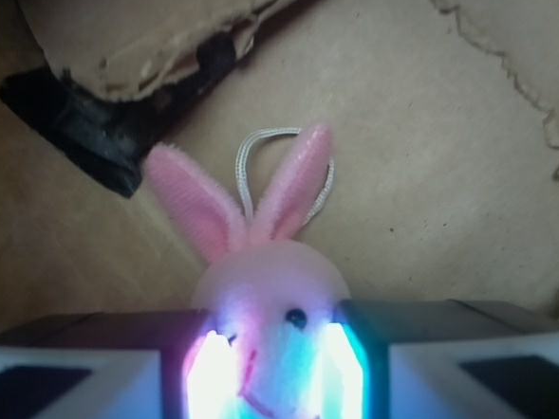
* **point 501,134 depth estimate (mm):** 80
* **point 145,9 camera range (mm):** 81
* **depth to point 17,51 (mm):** 83
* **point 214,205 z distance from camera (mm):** 85
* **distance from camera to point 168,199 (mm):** 87
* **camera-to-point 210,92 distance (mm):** 85
